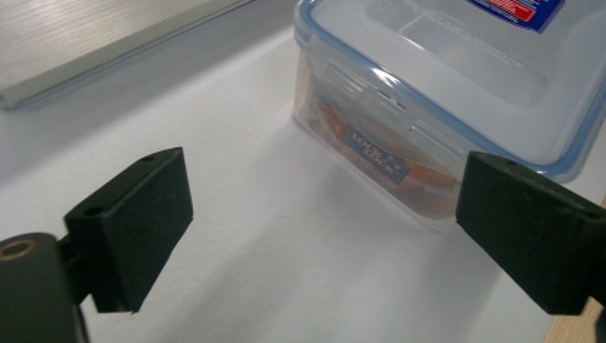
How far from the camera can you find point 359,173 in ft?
0.573

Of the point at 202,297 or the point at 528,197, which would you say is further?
the point at 202,297

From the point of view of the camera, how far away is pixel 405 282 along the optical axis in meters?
0.146

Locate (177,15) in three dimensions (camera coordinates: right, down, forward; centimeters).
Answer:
(-8.2, -10.3, 20.3)

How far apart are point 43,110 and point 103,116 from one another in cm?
3.1

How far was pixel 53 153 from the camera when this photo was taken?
155mm

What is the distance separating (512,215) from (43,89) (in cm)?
22.1

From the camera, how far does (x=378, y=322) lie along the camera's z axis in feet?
0.441

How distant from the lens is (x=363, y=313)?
0.444ft

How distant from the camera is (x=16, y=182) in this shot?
0.476 ft

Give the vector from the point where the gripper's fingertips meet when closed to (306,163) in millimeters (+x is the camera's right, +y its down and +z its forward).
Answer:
(-8, -6, 62)

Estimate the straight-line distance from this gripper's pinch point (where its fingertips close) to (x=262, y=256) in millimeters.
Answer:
56

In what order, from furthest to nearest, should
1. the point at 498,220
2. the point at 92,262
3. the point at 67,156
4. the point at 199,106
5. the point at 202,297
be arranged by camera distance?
the point at 199,106, the point at 67,156, the point at 202,297, the point at 498,220, the point at 92,262

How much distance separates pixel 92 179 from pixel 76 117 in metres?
0.043

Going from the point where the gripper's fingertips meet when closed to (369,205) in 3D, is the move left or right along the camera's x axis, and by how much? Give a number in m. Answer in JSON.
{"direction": "right", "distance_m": 0.025}

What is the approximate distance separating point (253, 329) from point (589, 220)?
0.115 metres

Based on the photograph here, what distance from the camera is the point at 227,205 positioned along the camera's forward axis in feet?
0.504

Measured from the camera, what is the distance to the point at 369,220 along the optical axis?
0.524 ft

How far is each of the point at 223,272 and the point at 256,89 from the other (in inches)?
4.51

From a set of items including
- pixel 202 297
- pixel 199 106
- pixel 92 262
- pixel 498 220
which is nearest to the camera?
pixel 92 262

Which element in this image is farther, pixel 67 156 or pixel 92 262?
pixel 67 156

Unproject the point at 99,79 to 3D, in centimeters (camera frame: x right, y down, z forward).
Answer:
(-12.1, -5.5, 18.3)

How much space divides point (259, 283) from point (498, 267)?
0.391 ft

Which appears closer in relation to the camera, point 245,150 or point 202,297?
point 202,297

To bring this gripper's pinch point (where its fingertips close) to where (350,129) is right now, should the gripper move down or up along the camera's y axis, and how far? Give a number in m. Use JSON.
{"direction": "up", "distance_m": 0.024}

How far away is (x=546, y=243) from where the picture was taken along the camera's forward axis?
0.071m

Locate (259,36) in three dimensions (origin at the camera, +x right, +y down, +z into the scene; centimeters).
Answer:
(-3.2, -9.9, 22.5)
